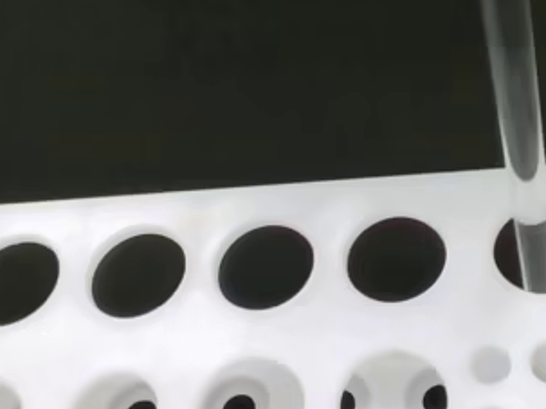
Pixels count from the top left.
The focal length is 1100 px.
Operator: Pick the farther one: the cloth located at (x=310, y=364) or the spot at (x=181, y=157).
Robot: I don't see the cloth anywhere in the frame.
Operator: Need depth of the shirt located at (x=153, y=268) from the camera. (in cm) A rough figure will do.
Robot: I can't tell, because I don't see any shirt.
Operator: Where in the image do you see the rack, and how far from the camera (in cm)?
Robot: (x=357, y=345), 22 centimetres
